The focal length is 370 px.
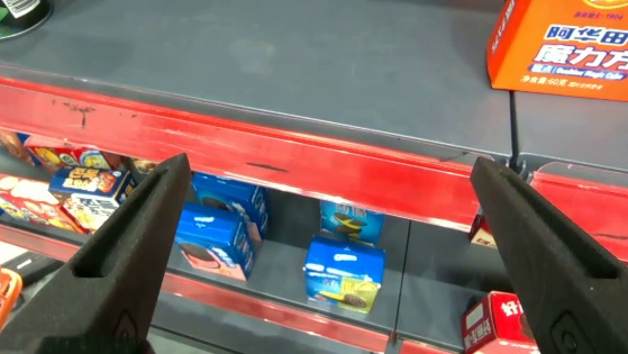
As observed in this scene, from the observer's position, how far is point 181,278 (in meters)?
0.633

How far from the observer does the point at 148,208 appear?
90 millimetres

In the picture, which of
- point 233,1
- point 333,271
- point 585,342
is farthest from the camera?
point 333,271

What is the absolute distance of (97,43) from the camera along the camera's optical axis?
27.4 cm

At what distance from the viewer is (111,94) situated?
0.815 feet

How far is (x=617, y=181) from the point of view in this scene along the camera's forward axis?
0.189m

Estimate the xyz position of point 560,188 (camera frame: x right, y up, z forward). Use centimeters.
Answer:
(12.8, -0.6, 19.2)

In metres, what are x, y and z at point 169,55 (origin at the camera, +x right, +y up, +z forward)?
(-0.105, 0.088, 0.263)

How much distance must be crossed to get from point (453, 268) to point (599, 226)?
45.4cm

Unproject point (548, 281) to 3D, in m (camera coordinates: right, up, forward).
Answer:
(0.053, -0.024, 0.084)

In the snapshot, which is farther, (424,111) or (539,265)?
(424,111)

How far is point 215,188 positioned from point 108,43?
0.301m

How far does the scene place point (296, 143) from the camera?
0.224 metres

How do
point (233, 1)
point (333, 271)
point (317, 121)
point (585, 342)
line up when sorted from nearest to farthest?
point (585, 342), point (317, 121), point (233, 1), point (333, 271)

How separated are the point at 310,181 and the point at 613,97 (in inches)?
7.24

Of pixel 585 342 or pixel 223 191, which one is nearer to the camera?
pixel 585 342

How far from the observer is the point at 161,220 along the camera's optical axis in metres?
0.095

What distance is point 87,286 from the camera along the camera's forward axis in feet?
0.229

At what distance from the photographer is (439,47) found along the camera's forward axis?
257 mm

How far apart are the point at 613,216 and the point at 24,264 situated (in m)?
1.476

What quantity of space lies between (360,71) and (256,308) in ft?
1.662

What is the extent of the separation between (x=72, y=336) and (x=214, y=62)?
22.6 cm

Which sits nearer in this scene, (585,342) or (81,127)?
(585,342)
